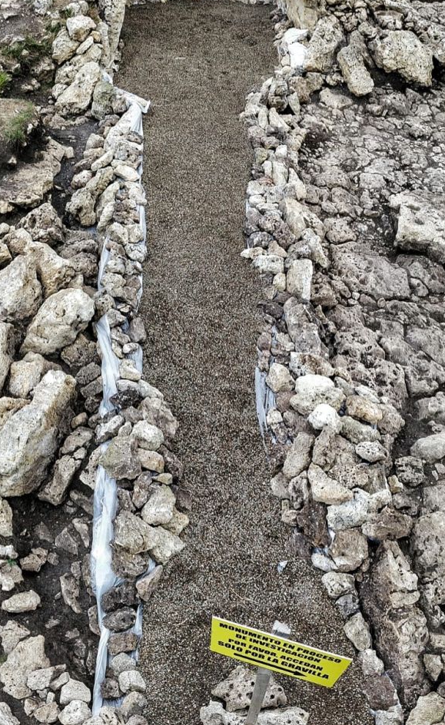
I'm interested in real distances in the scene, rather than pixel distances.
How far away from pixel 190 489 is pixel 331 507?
1378mm

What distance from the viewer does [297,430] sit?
7.41 meters

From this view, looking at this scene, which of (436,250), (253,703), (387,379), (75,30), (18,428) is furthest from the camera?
(75,30)

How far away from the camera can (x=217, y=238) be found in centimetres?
946

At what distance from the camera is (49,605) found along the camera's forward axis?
21.9ft

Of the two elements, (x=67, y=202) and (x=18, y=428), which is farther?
(x=67, y=202)

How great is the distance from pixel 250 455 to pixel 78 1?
33.2 ft

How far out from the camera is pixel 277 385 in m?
7.68

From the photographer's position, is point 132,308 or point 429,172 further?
point 429,172

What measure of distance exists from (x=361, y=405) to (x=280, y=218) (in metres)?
3.28

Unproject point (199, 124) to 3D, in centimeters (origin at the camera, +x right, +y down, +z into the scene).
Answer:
(-39, -402, 1147)

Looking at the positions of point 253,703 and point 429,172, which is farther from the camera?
point 429,172

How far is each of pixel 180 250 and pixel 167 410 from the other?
264 centimetres

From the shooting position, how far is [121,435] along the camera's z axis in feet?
23.5

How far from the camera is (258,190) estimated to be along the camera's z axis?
396 inches

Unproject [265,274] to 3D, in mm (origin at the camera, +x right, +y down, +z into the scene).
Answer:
(552, -1134, 8942)

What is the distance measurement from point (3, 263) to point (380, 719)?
6.34m

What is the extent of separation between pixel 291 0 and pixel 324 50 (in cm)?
225

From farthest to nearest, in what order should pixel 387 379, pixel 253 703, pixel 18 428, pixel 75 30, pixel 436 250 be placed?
1. pixel 75 30
2. pixel 436 250
3. pixel 387 379
4. pixel 18 428
5. pixel 253 703

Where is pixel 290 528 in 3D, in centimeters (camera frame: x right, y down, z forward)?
(65, 155, 691)

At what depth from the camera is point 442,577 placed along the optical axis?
6.68 metres

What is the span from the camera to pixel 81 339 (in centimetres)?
810

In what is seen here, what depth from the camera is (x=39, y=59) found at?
12.4 meters
